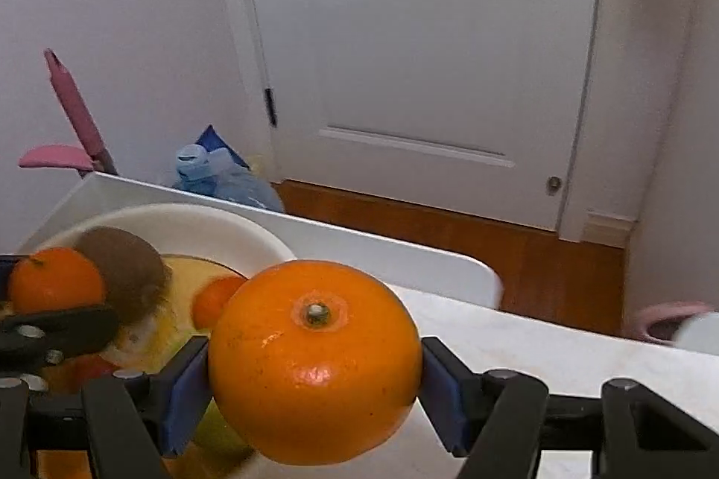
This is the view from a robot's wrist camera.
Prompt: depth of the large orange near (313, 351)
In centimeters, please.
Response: Its depth is about 12 centimeters.

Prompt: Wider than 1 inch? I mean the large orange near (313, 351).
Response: Yep

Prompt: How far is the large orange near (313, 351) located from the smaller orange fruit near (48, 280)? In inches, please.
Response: I get 4 inches.

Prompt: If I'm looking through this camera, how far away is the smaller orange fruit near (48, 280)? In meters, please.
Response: Approximately 0.18 meters.

